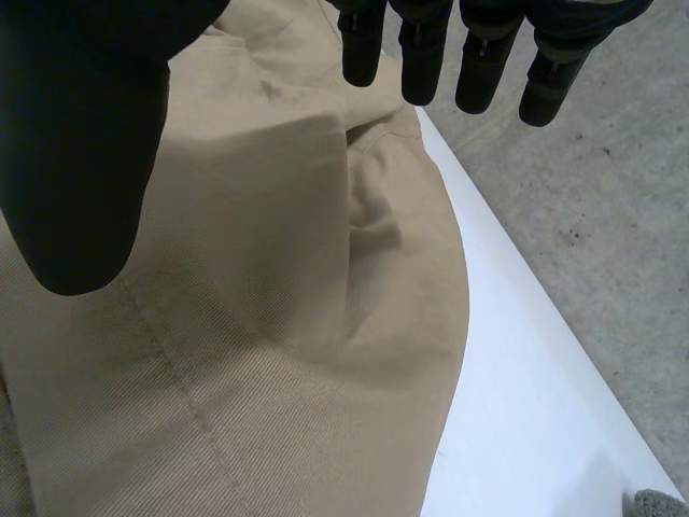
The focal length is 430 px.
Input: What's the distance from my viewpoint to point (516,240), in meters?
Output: 0.635 meters
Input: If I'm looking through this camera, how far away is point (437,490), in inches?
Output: 7.8 inches
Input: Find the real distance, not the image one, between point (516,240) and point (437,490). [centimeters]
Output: 50.5 centimeters
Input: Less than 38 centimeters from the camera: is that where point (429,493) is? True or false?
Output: True
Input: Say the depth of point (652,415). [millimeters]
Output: 558 millimeters
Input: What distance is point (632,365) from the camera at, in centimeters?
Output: 56.6 centimeters
